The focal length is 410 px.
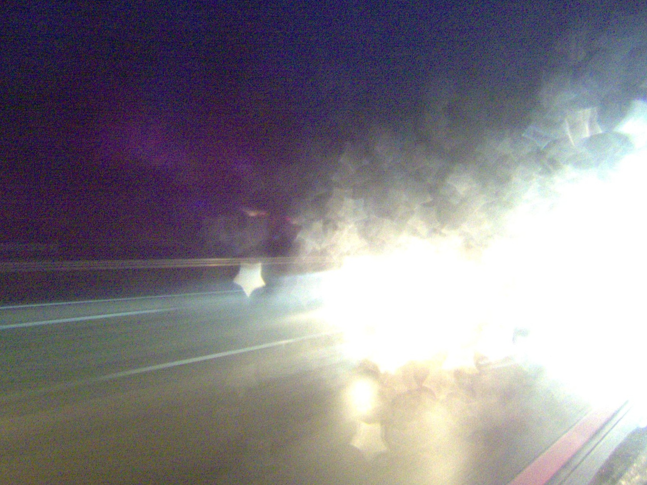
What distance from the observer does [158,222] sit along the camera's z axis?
20.5 m

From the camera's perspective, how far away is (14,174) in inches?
899

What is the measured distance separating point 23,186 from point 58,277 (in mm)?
7124

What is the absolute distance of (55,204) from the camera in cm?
1871

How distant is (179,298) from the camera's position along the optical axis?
32.5 feet

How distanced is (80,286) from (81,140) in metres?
8.65

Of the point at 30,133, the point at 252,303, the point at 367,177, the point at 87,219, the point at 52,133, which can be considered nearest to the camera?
the point at 252,303

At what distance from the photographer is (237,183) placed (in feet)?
179

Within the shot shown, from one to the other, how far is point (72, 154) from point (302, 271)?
12.3 metres

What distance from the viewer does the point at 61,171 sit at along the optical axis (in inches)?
746

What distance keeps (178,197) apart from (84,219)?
52.8 feet

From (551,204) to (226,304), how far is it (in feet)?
168

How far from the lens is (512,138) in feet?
162

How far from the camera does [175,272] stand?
1747 cm

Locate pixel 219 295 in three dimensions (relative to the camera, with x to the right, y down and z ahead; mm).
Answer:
(-2685, 1320, 10489)

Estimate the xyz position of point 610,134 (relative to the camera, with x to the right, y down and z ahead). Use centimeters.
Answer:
(4015, -1466, 5953)

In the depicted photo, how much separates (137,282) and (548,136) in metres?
50.1

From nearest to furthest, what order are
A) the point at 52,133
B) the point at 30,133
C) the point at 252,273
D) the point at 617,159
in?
the point at 252,273
the point at 52,133
the point at 30,133
the point at 617,159

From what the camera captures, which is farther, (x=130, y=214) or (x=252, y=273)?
(x=130, y=214)

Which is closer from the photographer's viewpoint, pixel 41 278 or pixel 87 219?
pixel 41 278

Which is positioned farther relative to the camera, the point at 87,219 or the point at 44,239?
the point at 87,219

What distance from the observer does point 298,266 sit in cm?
2121

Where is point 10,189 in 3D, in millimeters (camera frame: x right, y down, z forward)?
(-13545, -2219, 17158)
